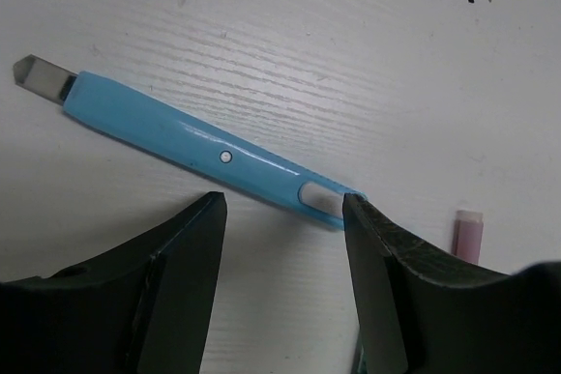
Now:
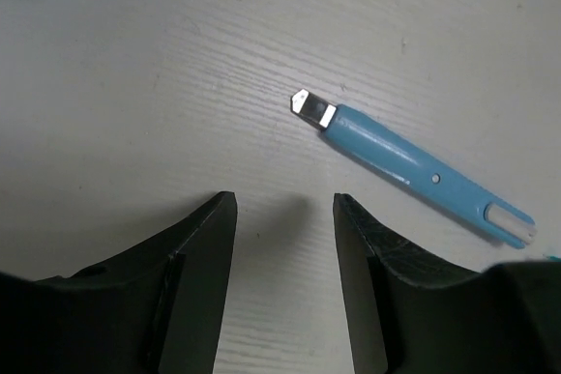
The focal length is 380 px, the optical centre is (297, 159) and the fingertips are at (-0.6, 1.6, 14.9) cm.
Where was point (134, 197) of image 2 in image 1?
out of view
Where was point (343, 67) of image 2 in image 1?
[93, 25]
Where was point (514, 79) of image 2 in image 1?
[342, 34]
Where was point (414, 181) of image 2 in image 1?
[197, 160]
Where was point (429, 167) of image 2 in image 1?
[217, 144]
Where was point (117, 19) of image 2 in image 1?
out of view
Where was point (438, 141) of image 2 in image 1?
[241, 112]
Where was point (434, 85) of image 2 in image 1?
[231, 44]
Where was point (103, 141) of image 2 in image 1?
out of view
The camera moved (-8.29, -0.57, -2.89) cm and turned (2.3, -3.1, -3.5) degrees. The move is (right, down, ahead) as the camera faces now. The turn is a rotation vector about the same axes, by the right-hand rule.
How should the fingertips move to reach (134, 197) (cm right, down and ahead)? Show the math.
In image 1: out of view, so can't triangulate
Depth ≈ 14.1 cm
Right of the camera = (x − centre x) × depth ÷ focal length = (134 − 297) × 14.1 ÷ 380 = -6.0 cm
Down from the camera = (y − centre y) × depth ÷ focal length = (197 − 159) × 14.1 ÷ 380 = 1.4 cm
From the fingertips = (right, down, depth) − fingertips = (-6.0, 1.4, 14.1) − (-0.6, 1.6, 14.9) = (-5.4, -0.2, -0.8) cm
If I closed now, would that point be between the fingertips? no
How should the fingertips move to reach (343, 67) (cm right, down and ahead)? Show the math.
In image 1: (93, 25)
Lens distortion: small
With the camera's turn undone = (93, 25) rotated by (-2.3, 3.1, 3.5) degrees = (129, 34)
Parallax in x = 129 − 343 = -214 px
Pixels from centre = 129 − 297 = -168 px
Depth = (focal length × move right − pixels from centre × move ahead) ÷ parallax = (380 × (-8.29) − (-168) × (-2.89)) ÷ (-214) = (-3150.2 − 485.52) ÷ (-214) = -3635.72 ÷ (-214) = 17.0 cm
Right of the camera = (x − centre x) × depth ÷ focal length = (343 − 297) × 17.0 ÷ 380 = 2.1 cm
Down from the camera = (y − centre y) × depth ÷ focal length = (67 − 159) × 17.0 ÷ 380 = -4.1 cm
From the fingertips = (right, down, depth) − fingertips = (2.1, -4.1, 17.0) − (-0.6, 1.6, 14.9) = (2.7, -5.7, 2.1) cm
If I closed now, would that point be between the fingertips? no
